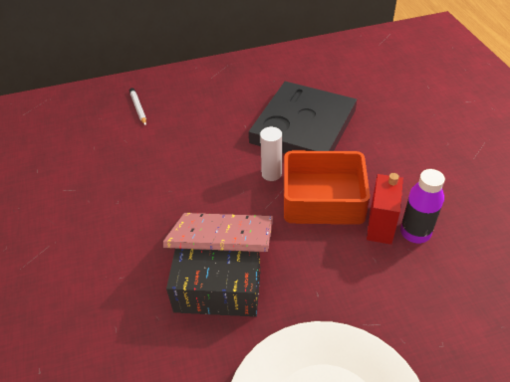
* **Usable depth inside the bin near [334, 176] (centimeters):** 5
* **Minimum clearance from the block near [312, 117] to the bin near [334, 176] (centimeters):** 2
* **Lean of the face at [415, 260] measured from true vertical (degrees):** 90
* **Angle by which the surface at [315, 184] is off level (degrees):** 0
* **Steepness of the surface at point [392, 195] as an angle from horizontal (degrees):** 0
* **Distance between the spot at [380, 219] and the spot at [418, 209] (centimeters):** 5
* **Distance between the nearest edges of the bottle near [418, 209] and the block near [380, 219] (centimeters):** 1
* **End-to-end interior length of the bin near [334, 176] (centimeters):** 11
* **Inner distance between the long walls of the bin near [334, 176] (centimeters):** 9
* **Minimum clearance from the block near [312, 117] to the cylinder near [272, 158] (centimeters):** 4
